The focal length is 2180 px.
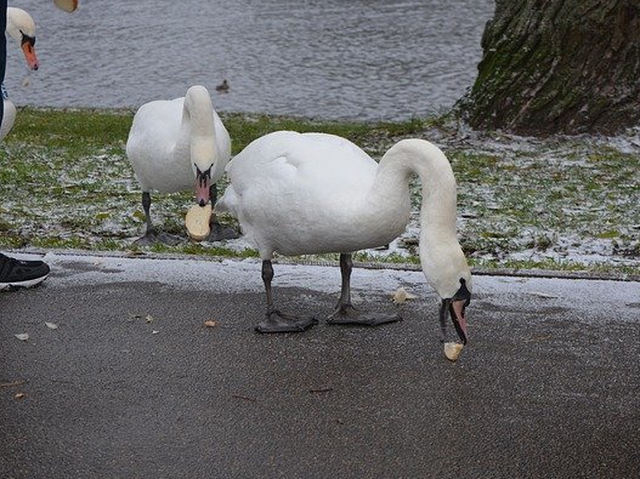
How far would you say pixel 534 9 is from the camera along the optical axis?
1663 centimetres

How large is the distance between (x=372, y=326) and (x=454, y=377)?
45.5 inches

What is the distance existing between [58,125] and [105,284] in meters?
10.3

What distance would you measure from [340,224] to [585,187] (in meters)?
6.01

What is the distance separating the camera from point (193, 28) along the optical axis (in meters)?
35.8

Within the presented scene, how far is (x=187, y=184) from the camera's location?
12120 mm

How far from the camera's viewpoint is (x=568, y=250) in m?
11.1

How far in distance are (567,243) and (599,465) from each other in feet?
17.1

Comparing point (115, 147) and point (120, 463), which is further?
point (115, 147)

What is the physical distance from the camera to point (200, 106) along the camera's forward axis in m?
10.3

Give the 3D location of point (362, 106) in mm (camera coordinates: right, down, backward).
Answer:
(472, -1483, -24209)

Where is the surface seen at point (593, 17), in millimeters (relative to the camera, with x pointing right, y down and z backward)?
(2011, -1636, -16047)

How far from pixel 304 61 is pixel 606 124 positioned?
13467mm

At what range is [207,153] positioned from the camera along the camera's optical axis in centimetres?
1000

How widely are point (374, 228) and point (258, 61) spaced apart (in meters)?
22.2

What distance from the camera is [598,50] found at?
53.1 ft

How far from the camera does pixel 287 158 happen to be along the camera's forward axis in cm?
854

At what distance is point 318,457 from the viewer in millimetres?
6201

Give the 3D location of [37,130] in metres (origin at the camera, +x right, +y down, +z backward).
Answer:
(-2.48, -0.96, -19.12)

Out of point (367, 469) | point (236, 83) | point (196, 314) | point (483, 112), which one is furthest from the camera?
point (236, 83)

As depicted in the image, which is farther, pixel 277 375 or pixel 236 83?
pixel 236 83

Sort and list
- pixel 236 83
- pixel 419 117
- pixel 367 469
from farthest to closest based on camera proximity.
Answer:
pixel 236 83, pixel 419 117, pixel 367 469

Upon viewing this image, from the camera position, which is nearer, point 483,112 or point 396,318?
point 396,318
